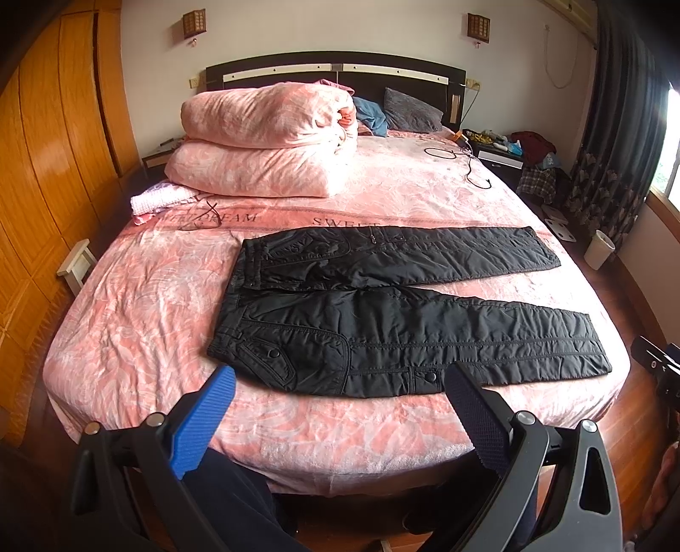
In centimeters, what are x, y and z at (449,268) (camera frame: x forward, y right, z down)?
(56.4, 25.2, -4.7)

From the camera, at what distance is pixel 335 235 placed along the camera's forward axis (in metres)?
0.636

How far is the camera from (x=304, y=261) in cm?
56.1

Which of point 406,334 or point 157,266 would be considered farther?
point 157,266

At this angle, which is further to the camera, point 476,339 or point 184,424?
point 476,339

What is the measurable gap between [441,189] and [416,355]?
2.382 feet

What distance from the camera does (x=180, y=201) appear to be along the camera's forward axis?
2.550 ft

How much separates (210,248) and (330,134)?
54.8 centimetres

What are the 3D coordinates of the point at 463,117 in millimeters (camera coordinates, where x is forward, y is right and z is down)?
(1612, 995, -1389)

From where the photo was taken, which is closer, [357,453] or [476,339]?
[357,453]

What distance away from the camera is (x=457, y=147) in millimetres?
1362

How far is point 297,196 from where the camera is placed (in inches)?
31.17

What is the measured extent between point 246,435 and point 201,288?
338 mm

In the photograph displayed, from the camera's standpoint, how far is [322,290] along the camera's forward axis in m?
0.511

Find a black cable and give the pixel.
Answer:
(468, 166)

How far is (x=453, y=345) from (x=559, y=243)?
0.777m

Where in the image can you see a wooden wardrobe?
(47, 170)

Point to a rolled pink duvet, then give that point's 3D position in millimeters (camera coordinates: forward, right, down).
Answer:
(264, 145), at (705, -238, -449)

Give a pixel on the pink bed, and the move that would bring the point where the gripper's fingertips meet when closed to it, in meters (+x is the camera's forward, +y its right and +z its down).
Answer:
(140, 306), offset (0.349, -0.464, 0.006)

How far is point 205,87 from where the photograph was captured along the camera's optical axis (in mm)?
1346

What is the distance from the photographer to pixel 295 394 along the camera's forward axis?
0.388 metres
